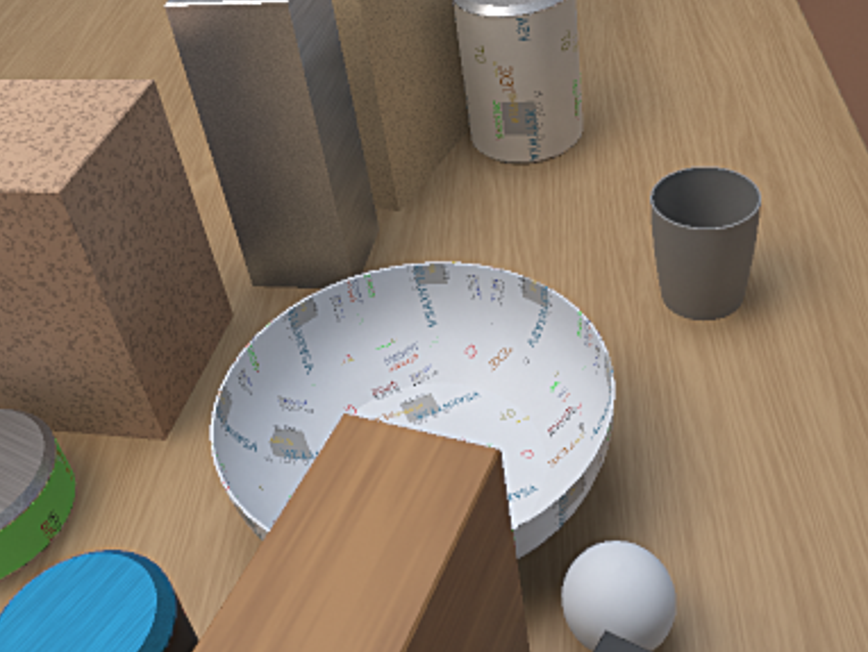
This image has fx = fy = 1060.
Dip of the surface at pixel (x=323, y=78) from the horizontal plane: 90 deg
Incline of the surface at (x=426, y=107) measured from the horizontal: 90 deg
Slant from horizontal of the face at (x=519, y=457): 0 deg
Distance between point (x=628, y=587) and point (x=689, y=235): 19 centimeters
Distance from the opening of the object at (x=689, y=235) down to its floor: 6 centimeters
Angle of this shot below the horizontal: 42 deg
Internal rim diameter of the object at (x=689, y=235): 5 centimeters
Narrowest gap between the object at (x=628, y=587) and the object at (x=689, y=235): 16 centimeters
